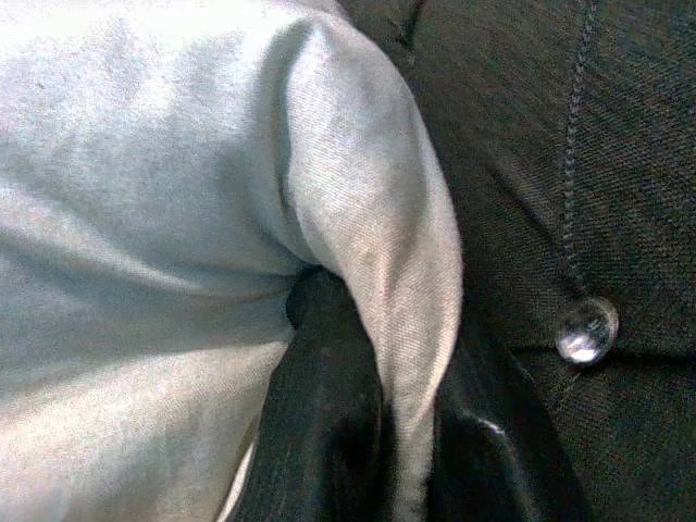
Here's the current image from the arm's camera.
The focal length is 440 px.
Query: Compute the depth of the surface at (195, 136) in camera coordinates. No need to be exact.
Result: About 70 millimeters
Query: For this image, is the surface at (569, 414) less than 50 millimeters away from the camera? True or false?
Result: False
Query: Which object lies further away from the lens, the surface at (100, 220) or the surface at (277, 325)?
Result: The surface at (277, 325)
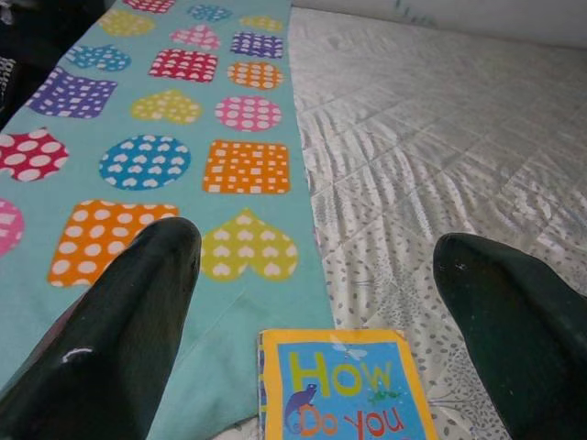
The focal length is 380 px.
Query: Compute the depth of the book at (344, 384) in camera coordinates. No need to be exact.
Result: About 356 millimeters
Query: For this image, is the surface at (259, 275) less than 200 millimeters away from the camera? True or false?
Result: False
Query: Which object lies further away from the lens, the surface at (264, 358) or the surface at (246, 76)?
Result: The surface at (246, 76)
